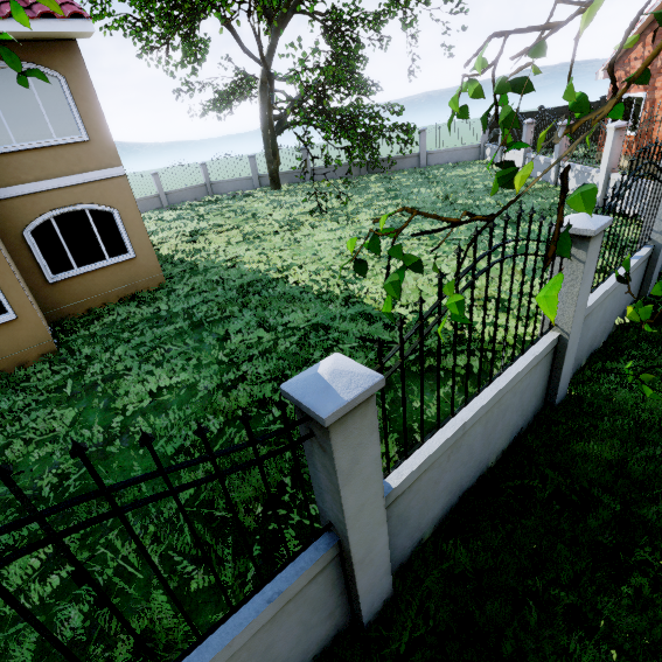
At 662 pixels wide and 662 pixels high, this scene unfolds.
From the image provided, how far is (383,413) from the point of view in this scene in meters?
2.76

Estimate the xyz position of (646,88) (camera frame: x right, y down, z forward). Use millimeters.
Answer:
(11332, -8760, 13925)

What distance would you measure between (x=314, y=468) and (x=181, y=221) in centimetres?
1968

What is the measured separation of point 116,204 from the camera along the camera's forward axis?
388 inches

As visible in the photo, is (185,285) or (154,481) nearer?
(154,481)

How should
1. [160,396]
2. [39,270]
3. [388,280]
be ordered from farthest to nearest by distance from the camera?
[39,270] → [160,396] → [388,280]

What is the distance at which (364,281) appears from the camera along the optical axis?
31.1 feet

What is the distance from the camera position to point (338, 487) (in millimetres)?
2374

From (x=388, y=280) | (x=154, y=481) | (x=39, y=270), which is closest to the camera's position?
(x=388, y=280)

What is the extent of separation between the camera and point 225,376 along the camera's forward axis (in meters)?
6.37

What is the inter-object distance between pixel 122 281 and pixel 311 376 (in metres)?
10.3

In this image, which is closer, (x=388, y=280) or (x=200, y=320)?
(x=388, y=280)

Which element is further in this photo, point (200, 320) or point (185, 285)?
point (185, 285)

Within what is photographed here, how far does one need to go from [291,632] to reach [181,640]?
1.45 metres

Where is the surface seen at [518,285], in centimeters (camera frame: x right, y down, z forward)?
(406, -99, 825)

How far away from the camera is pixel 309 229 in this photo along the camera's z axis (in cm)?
1463

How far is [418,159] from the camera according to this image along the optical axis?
24.4 m

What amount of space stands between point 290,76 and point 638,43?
12.8 meters

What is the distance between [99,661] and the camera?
296cm

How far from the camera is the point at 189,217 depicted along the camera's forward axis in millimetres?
20110

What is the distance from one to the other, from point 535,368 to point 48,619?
232 inches

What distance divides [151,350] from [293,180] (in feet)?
70.2

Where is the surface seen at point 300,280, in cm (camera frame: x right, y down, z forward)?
(-83, -137, 1010)
